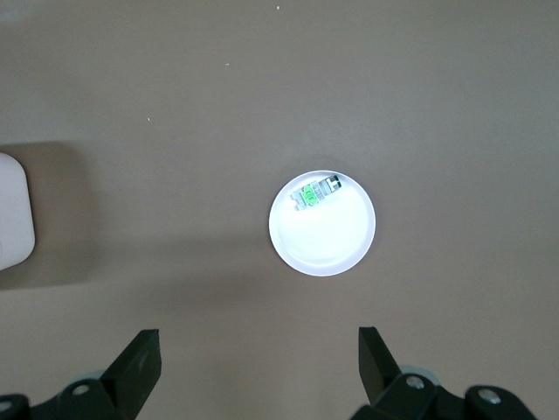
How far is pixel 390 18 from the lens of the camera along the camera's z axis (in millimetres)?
573

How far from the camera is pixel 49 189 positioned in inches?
23.55

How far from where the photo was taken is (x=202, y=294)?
613mm

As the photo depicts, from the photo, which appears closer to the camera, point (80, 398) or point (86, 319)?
point (80, 398)

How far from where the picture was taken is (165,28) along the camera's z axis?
57.6 cm

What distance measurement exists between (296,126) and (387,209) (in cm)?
21.7

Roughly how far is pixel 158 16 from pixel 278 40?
209 mm

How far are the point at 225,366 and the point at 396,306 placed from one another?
1.089 ft

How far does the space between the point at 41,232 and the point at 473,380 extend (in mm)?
839

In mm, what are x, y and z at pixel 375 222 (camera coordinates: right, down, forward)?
(163, 20, 587)

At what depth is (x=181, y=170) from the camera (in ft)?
1.953

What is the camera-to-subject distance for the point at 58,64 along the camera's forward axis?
58.1cm

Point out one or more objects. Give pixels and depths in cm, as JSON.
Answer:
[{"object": "pink plate", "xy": [322, 221], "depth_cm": 60.0}]

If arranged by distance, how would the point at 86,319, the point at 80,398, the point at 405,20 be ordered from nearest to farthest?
1. the point at 80,398
2. the point at 405,20
3. the point at 86,319

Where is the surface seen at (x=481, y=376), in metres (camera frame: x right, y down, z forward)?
(0.373, 0.307, 0.623)

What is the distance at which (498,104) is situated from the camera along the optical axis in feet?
1.915

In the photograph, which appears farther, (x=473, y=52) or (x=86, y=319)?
(x=86, y=319)

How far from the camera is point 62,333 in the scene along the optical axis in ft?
2.029
